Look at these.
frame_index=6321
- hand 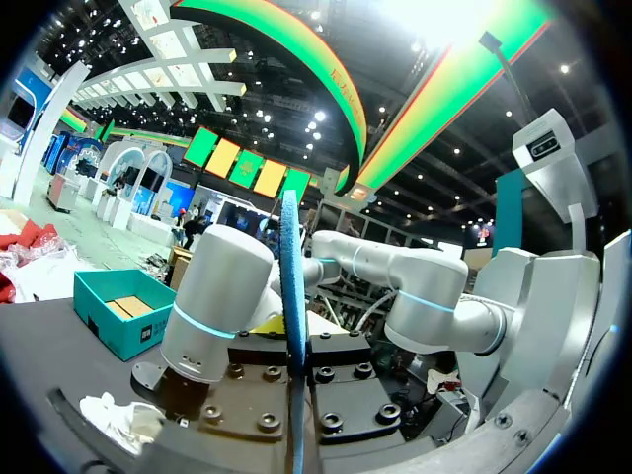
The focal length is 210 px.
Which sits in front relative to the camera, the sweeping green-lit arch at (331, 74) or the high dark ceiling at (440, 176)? the sweeping green-lit arch
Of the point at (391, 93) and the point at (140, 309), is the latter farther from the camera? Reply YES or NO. NO
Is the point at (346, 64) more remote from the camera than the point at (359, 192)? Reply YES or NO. NO
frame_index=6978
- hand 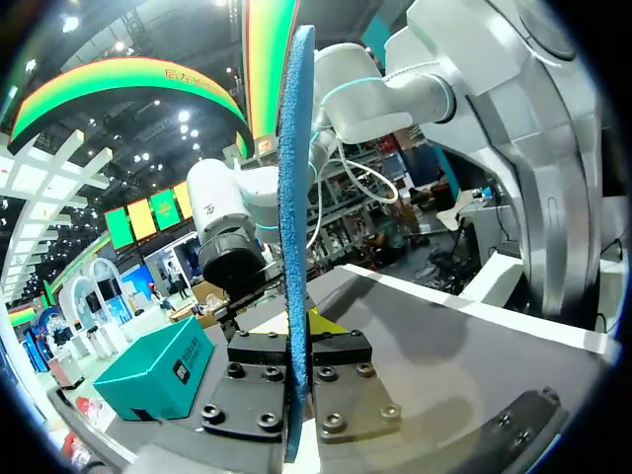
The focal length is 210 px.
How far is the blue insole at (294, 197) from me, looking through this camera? 0.07 m
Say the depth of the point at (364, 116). 0.28 m
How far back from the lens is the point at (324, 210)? 2.35 m
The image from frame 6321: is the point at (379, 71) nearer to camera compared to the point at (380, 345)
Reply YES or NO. NO
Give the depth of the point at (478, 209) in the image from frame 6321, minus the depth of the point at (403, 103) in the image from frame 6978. 5.33 m
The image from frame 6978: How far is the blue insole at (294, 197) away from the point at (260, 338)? 0.06 m
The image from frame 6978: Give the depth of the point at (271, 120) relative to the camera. 5.64 m
